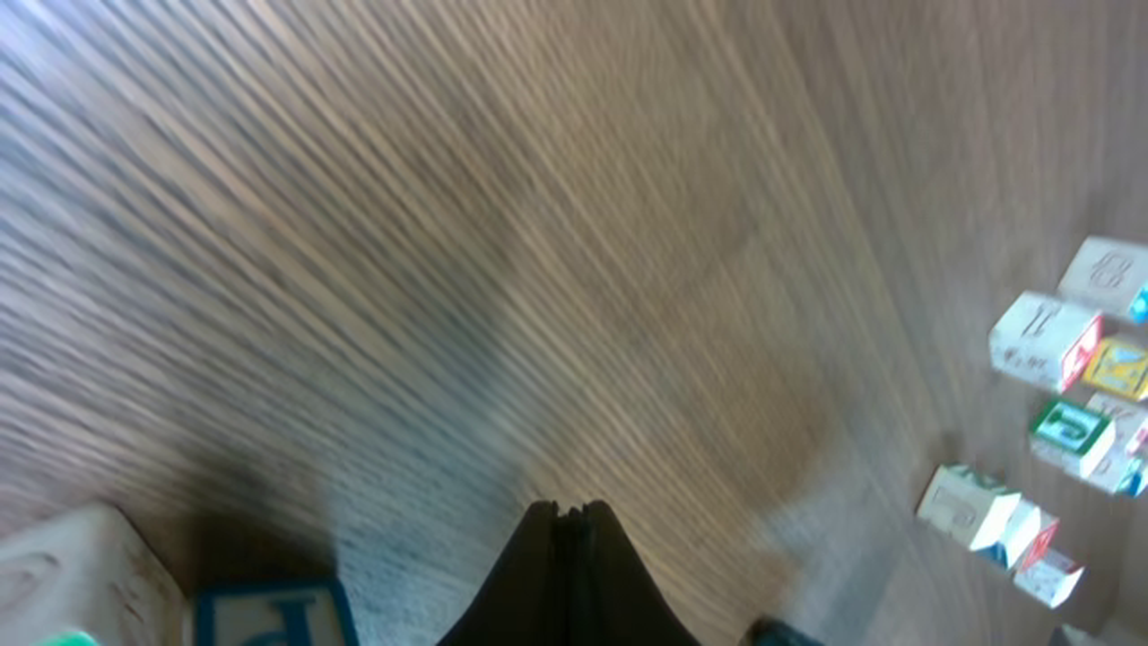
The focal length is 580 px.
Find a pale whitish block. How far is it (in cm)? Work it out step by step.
Location: (1046, 332)
Edges: (1030, 381), (1057, 299)
Size in the image = sqrt((1057 - 1030)^2 + (381 - 299)^2) = 86 px
True size ≈ 3.9 cm
Depth = focal length * true size / size in the image = 580 * 3.9 / 86 = 26.3 cm
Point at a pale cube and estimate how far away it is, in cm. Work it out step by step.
Location: (965, 505)
Edges: (951, 537), (983, 475)
Size in the image = sqrt((983 - 951)^2 + (537 - 475)^2) = 70 px
True size ≈ 3.5 cm
Depth = focal length * true size / size in the image = 580 * 3.5 / 70 = 29.0 cm
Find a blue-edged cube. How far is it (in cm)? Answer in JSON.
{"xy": [293, 612], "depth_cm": 11.9}
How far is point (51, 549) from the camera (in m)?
0.092
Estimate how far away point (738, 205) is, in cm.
15.6
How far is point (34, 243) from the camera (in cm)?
8.5
